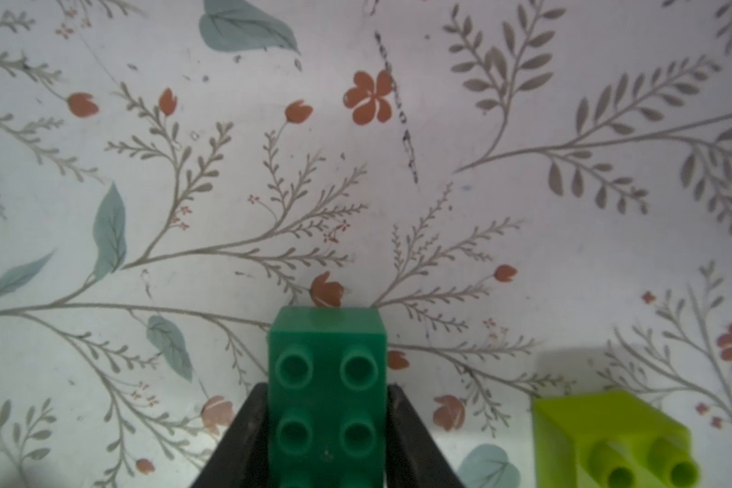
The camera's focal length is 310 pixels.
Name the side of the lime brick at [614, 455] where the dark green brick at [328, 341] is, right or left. left
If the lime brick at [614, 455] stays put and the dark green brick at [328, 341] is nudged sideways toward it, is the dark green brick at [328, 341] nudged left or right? right
